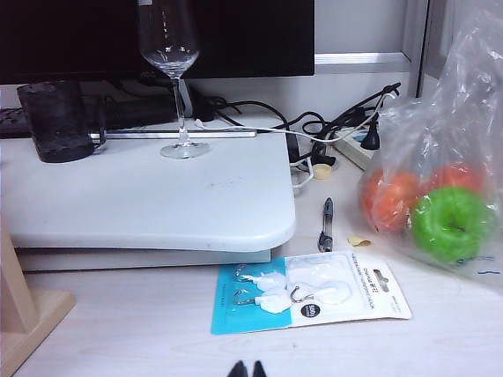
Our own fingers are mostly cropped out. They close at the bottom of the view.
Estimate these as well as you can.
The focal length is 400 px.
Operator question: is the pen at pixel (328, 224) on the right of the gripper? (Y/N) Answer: Y
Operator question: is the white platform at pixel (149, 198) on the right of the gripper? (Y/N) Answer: N
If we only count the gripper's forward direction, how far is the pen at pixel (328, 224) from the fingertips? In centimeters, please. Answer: 35.9 cm
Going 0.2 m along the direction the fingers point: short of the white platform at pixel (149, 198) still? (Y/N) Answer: Y
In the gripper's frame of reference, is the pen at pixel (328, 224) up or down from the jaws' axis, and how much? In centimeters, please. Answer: down 19.6 cm
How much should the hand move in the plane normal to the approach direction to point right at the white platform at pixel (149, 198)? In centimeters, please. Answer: left 15.7 cm and down 14.9 cm
